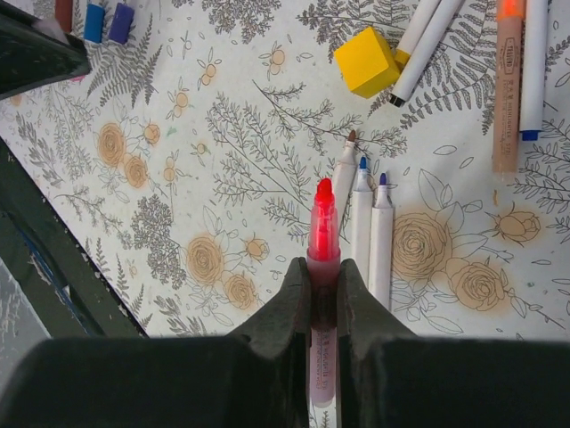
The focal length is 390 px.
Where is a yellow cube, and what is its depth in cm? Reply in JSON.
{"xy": [363, 57], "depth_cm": 20.5}
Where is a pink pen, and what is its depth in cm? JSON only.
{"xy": [324, 253], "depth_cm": 12.2}
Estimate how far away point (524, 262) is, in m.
0.202
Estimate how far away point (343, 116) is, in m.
0.242
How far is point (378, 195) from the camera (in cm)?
22.8
